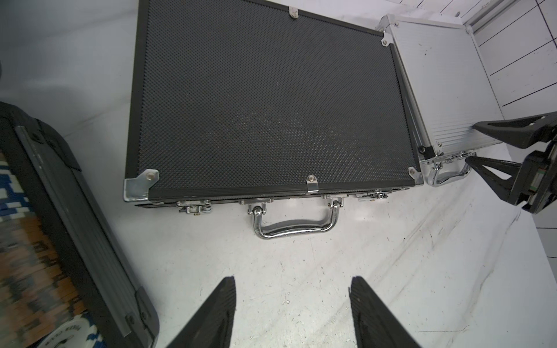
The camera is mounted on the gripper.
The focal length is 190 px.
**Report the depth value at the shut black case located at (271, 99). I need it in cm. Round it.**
19

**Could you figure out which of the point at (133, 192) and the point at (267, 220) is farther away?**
point at (267, 220)

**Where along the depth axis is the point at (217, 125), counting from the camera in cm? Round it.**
17

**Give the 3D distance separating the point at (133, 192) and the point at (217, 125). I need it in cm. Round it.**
8

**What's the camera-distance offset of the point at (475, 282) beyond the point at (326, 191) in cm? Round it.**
11

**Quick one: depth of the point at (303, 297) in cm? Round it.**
22

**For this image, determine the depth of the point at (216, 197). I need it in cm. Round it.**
17

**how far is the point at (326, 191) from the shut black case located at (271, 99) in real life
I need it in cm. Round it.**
10

